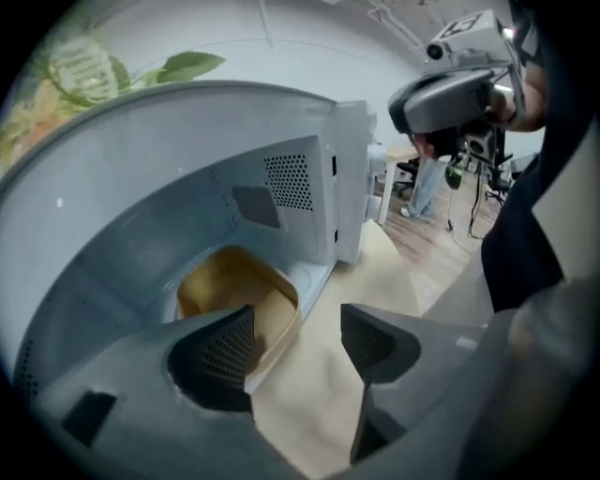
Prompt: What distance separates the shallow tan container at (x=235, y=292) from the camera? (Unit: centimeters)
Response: 19.9 centimeters.

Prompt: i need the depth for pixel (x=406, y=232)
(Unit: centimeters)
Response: 130.0 centimeters.

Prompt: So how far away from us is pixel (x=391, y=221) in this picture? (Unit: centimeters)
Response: 146.9 centimeters.

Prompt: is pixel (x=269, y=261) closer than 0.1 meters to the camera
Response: No.

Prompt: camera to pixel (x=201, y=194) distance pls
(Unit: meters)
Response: 0.247 meters.

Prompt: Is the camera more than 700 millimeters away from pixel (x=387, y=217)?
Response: Yes.

